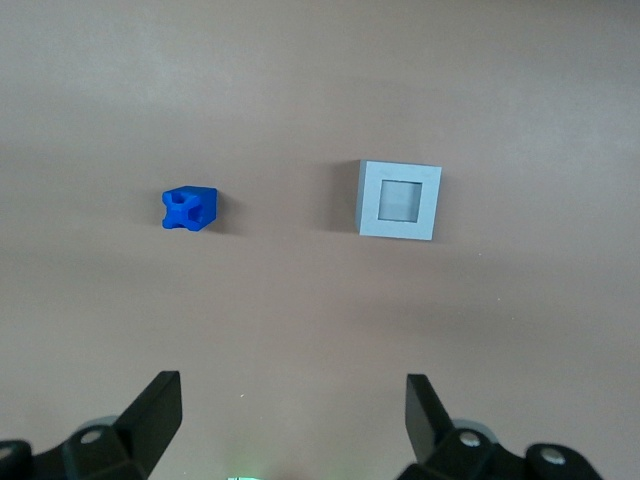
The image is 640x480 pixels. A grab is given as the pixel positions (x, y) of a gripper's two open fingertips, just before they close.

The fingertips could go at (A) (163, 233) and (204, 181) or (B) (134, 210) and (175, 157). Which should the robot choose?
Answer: A

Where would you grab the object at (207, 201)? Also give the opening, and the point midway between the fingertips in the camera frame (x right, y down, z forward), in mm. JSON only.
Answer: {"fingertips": [[154, 206], [218, 212]], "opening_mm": 80, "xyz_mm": [-172, -39, 480]}

